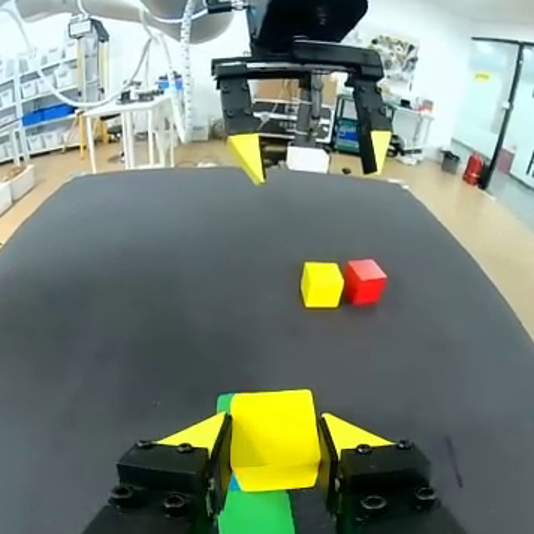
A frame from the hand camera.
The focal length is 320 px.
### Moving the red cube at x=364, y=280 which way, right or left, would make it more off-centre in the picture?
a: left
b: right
b

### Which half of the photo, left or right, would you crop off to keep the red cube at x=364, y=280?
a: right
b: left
b

